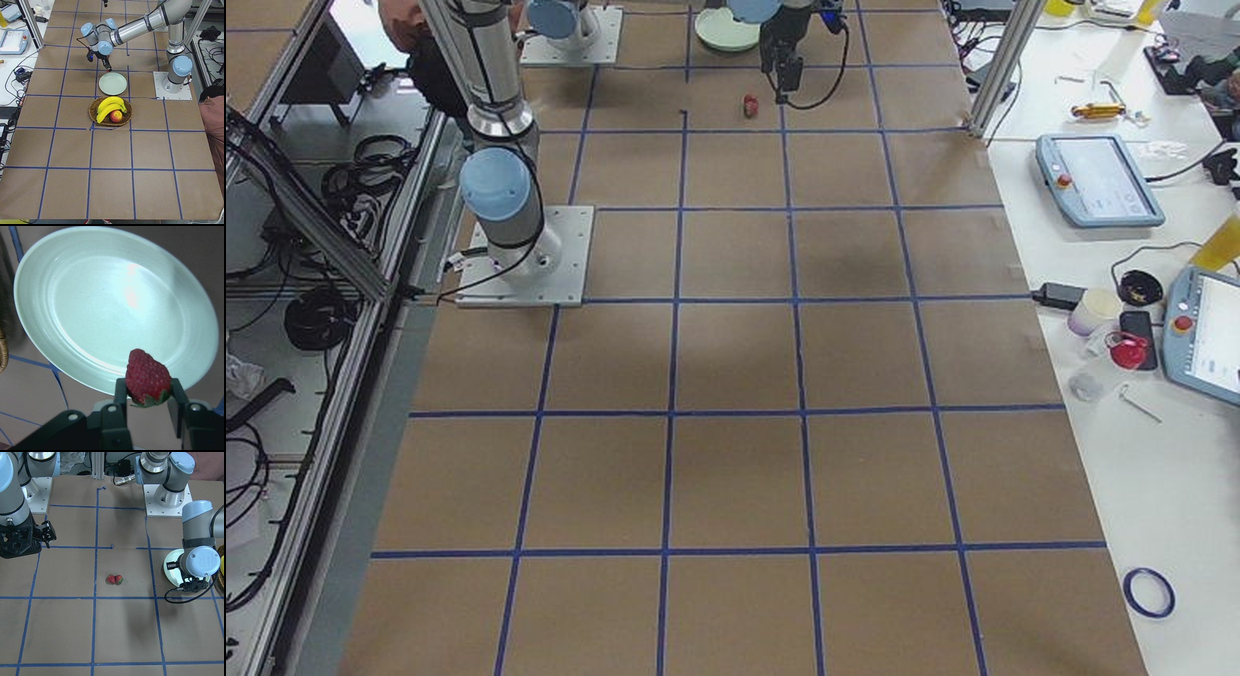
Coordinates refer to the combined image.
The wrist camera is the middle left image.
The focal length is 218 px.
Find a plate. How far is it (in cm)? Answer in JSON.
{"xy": [96, 310], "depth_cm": 22.0}
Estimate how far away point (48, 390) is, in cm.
37.1
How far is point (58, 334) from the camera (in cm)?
25.1
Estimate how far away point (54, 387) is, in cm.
35.7
